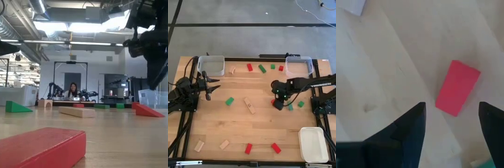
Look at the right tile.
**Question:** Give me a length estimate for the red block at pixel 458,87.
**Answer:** ~59 mm.

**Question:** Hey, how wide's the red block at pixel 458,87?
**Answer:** ~32 mm.

